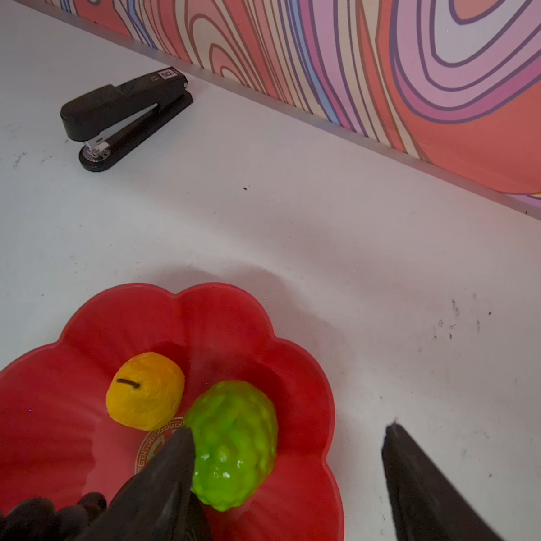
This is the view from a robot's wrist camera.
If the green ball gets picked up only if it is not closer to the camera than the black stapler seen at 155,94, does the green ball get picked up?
no
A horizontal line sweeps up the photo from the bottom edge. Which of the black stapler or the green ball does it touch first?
the green ball
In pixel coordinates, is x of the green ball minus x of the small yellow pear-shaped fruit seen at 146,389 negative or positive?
positive
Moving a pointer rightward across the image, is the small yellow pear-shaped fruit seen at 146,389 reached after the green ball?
no
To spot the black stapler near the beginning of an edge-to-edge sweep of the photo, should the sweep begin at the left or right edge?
left
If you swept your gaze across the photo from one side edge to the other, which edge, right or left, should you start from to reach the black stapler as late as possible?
right
